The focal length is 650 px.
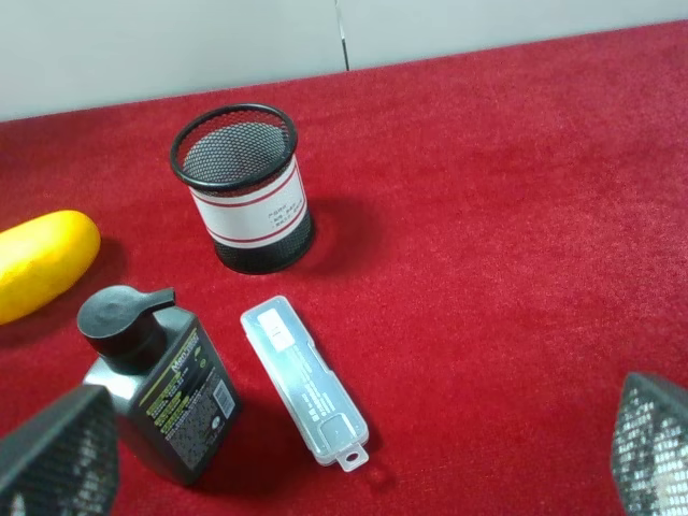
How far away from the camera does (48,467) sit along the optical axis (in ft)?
0.28

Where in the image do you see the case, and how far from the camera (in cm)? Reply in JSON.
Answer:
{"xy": [303, 378], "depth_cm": 40.8}

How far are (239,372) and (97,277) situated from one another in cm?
16.4

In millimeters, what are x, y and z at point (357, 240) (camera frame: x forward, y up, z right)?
(505, 17, 12)

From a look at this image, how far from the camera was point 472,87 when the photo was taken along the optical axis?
618 mm

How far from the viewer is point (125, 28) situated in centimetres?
63.9

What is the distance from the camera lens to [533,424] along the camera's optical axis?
0.38 meters

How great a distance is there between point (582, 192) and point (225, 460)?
32.9 cm

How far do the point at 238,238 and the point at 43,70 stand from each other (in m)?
0.36

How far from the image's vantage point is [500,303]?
44.5 centimetres

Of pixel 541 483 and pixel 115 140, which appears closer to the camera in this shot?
pixel 541 483

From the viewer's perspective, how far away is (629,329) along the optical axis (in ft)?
1.37

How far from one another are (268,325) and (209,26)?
35.0 cm

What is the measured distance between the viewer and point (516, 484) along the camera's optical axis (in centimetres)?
35.8

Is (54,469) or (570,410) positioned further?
(570,410)

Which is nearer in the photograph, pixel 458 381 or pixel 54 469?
pixel 54 469

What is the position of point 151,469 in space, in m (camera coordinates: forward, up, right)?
(0.377, -0.120, -0.110)

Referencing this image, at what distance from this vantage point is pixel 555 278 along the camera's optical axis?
0.45m
